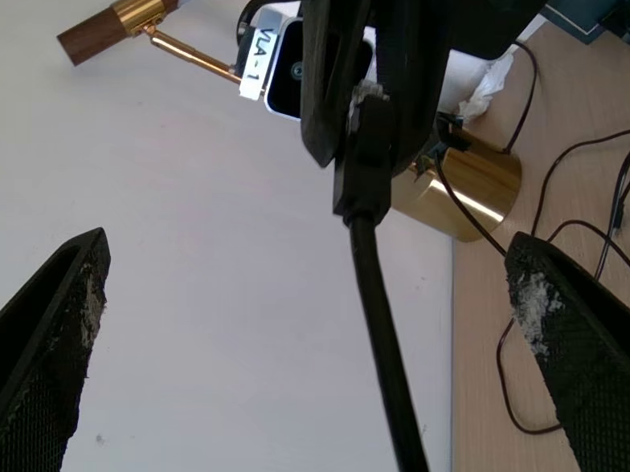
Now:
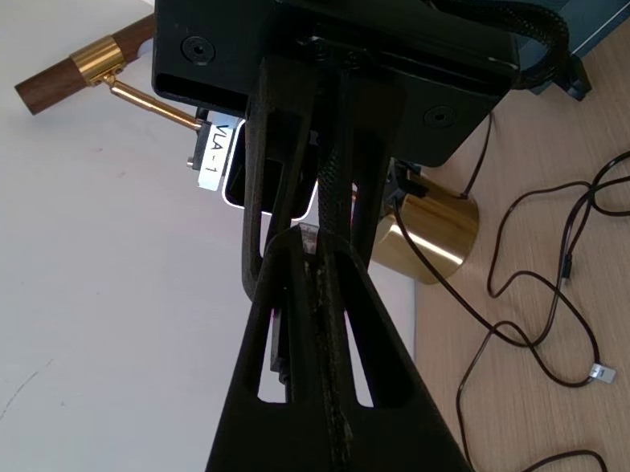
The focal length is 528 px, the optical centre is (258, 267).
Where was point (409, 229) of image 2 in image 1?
[450, 184]
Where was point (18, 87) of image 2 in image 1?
[60, 37]
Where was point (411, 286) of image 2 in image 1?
[448, 245]
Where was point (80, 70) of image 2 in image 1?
[121, 19]
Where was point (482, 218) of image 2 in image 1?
[525, 174]
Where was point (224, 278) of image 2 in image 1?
[263, 231]
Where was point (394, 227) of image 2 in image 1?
[434, 182]
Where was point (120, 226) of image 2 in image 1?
[161, 178]
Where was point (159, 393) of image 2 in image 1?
[202, 339]
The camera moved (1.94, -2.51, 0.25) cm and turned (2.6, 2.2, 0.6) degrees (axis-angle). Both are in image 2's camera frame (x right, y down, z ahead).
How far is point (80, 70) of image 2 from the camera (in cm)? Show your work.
Match in image 1: (121, 19)
Lens distortion: small
With the camera's turn undone = (121, 19) rotated by (-2.6, -2.2, -0.6) degrees = (100, 47)
Parallax in y = 47 − 70 = -23 px
Pixels from centre = 47 − 267 = -220 px
Depth = (focal length × move down − pixels from centre × move ahead) ÷ parallax = (528 × (-2.51) − (-220) × 0.25) ÷ (-23) = (-1325.28 − (-55)) ÷ (-23) = -1270.28 ÷ (-23) = 55.2 cm
